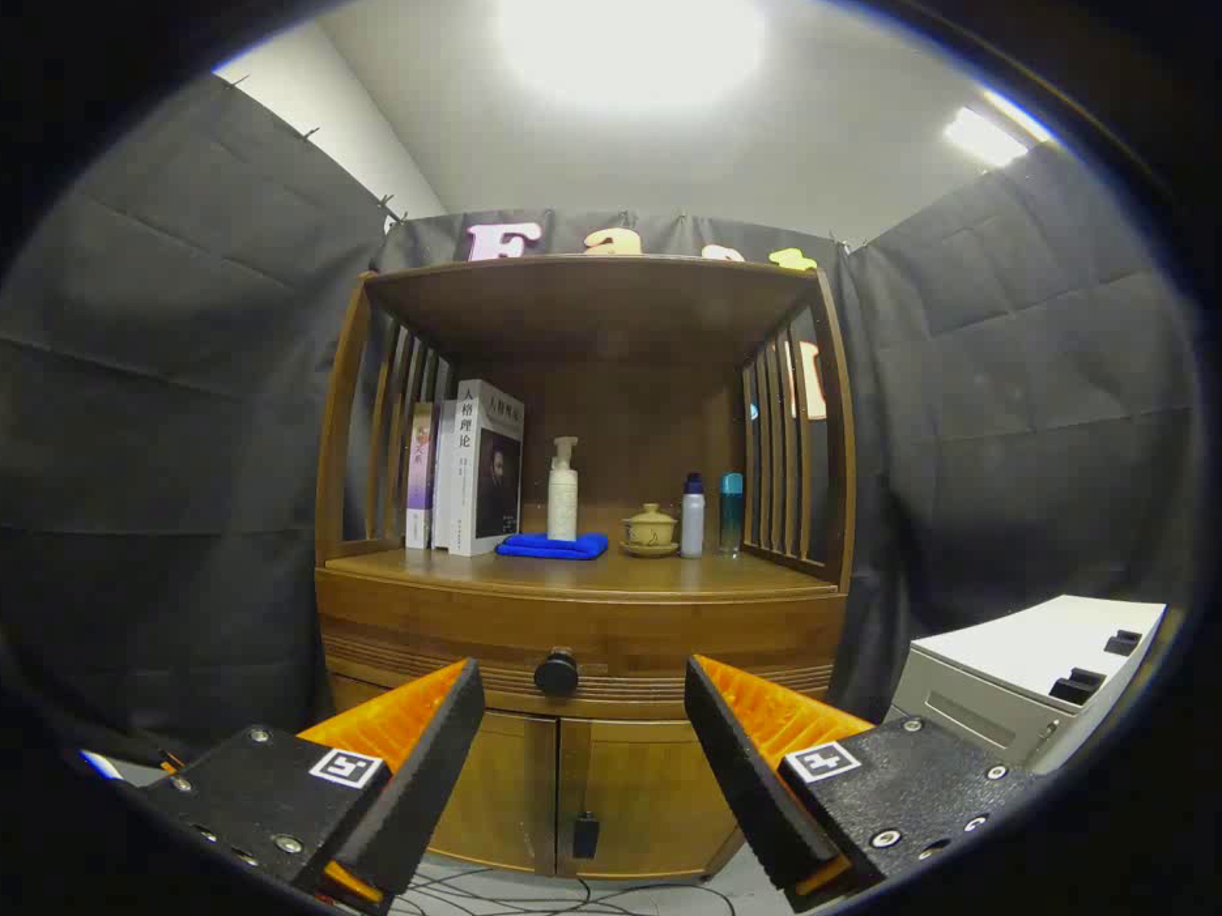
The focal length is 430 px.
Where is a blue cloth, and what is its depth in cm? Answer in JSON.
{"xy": [533, 546], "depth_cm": 58.4}
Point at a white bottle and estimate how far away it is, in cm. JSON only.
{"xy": [562, 477], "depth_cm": 63.5}
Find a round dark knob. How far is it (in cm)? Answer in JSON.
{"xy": [557, 670], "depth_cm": 31.3}
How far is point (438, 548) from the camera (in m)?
0.591
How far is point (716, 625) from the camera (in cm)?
34.7
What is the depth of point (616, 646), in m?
0.352
